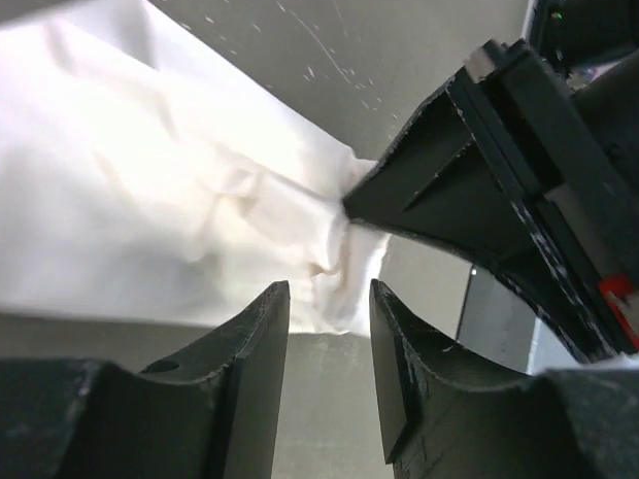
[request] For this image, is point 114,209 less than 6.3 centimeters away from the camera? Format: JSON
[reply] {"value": false}
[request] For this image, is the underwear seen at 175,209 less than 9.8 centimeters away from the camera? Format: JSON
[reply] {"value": false}
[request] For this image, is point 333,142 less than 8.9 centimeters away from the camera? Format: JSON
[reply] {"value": false}
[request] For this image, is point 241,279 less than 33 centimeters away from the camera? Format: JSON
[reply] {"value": true}
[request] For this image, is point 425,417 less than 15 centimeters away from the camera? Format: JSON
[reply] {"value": true}
